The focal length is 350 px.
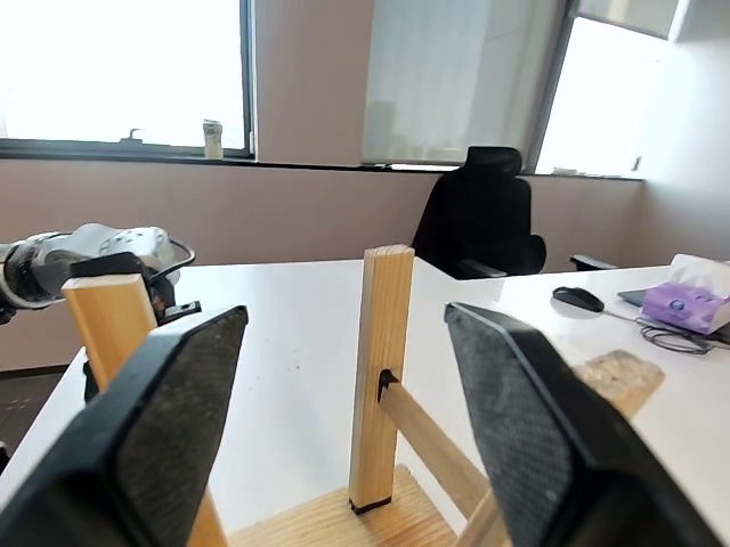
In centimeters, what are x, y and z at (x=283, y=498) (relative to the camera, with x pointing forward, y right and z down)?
(31.0, -6.6, 18.3)

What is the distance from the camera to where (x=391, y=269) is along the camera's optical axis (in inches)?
8.13

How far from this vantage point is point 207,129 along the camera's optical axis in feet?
4.319

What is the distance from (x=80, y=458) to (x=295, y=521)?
0.264 meters

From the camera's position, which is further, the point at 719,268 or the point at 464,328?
the point at 719,268

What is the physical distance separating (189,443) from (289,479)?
0.299 m

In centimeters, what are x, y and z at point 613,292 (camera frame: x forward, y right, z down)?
(81.3, 59.9, -0.3)

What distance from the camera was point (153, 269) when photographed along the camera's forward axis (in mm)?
284

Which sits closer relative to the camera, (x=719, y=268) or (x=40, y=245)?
(x=40, y=245)

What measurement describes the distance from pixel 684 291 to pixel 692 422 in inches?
14.00

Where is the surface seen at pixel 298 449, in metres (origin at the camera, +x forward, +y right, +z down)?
(0.365, -0.063, 0.164)

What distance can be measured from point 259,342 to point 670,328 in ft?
2.503

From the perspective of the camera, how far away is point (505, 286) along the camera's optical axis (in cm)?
82.1

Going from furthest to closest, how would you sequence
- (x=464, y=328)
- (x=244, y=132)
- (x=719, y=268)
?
(x=244, y=132), (x=719, y=268), (x=464, y=328)

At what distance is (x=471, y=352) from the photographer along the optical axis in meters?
0.087

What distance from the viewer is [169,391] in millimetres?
66

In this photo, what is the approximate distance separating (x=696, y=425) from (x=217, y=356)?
1.920 ft

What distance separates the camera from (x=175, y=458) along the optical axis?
0.220 feet

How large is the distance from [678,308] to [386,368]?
745mm

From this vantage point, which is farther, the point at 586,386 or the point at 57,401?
the point at 57,401

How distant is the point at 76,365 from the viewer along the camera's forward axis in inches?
18.69

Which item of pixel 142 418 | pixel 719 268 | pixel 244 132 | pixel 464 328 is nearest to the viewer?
pixel 142 418

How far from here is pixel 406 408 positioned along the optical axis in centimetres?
19.6
